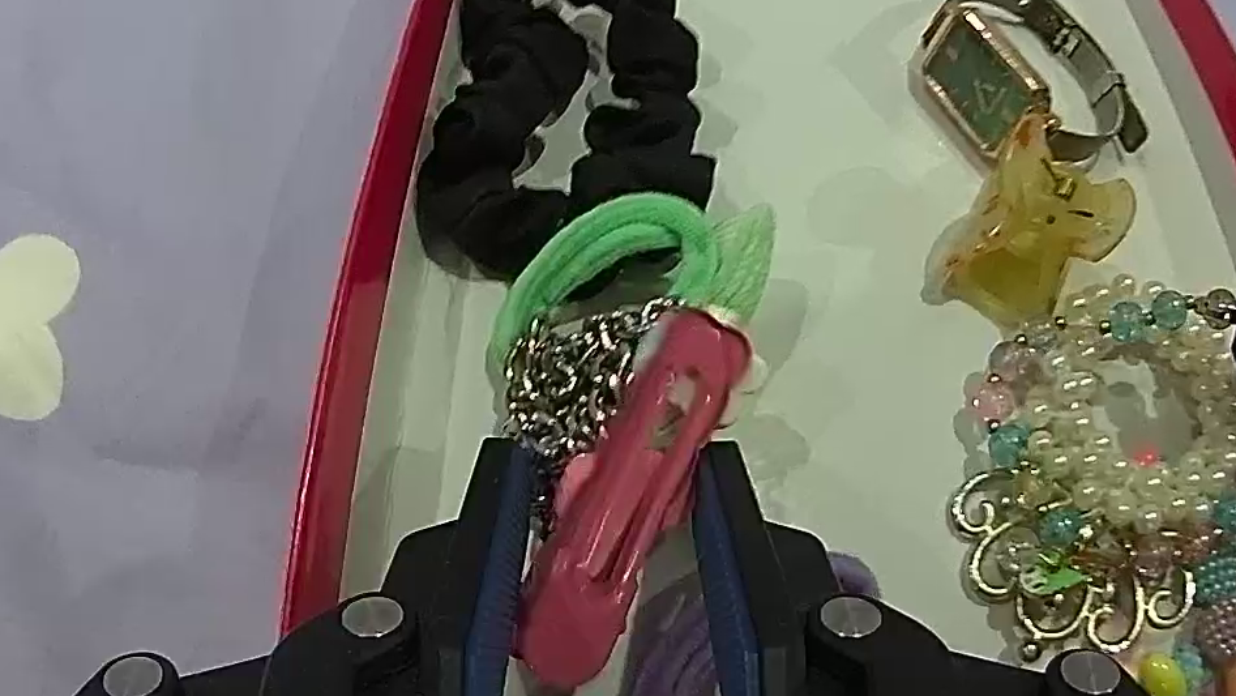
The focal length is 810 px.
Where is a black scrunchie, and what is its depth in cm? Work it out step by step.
Position in the image: (525, 59)
Edge pixels: (441, 109), (696, 73)
Apparent span = sqrt((696 - 441)^2 + (109 - 73)^2) = 258 px
Actual span ≈ 5.2 cm
Distance from the camera = focal length * actual span / apparent span = 810 * 5.2 / 258 = 16.3 cm
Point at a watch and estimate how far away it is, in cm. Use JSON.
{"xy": [982, 82], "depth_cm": 17.3}
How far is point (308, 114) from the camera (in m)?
0.167
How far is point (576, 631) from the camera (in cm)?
10.4
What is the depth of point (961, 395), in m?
0.150
